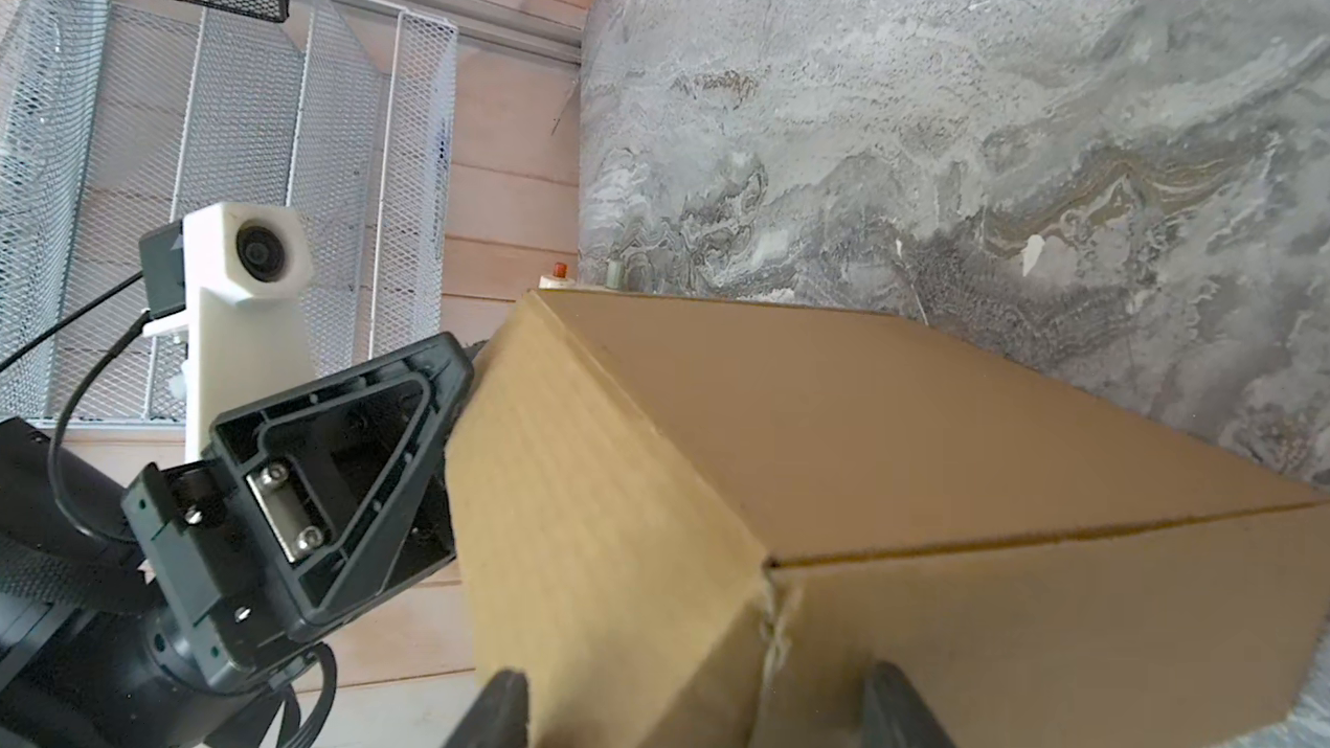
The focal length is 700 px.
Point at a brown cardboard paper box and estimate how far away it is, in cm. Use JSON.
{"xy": [759, 499], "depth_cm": 10.0}
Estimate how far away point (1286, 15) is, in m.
0.173
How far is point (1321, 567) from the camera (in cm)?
14.9
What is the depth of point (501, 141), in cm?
74.2
